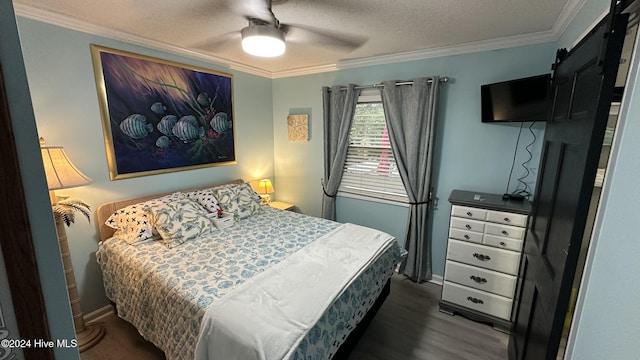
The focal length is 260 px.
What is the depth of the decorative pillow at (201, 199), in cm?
267.8
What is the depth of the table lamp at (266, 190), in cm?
361.1
